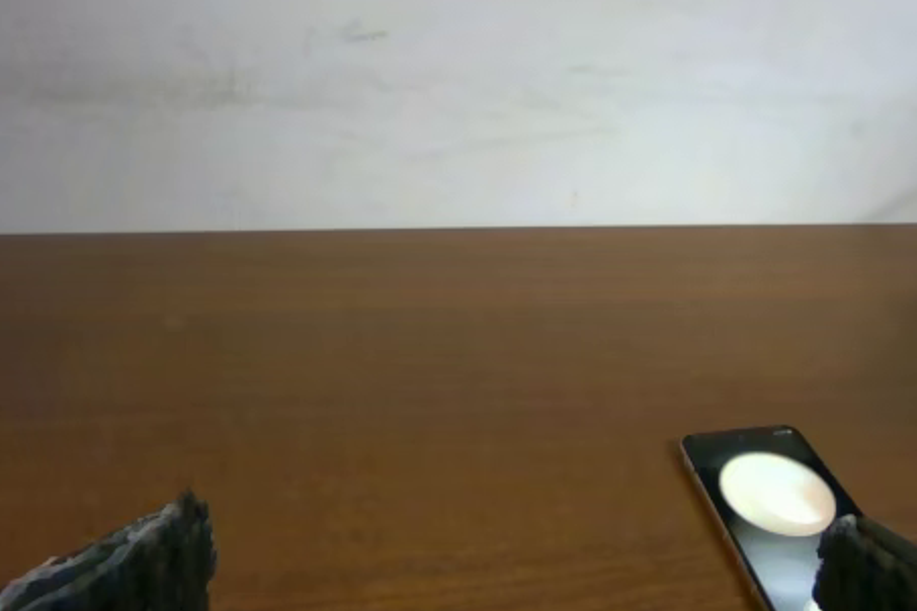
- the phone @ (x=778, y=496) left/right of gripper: right
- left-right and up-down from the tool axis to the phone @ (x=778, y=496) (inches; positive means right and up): [5, -6]
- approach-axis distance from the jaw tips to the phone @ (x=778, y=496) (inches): 7
